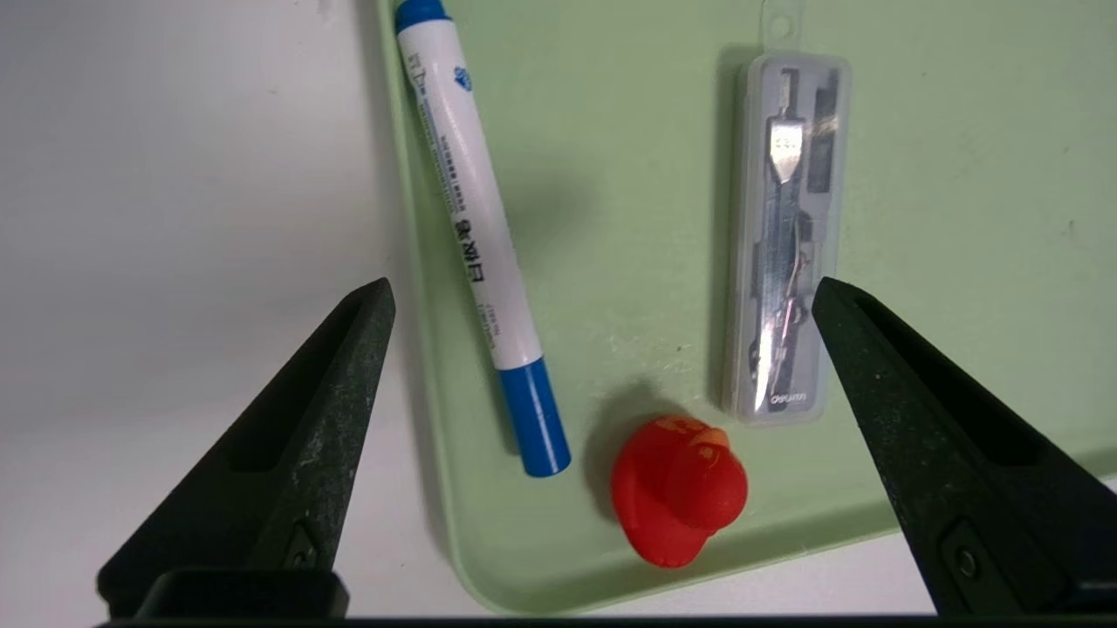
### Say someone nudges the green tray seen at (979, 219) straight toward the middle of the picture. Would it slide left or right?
left

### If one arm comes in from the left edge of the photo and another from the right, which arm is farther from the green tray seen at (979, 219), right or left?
left

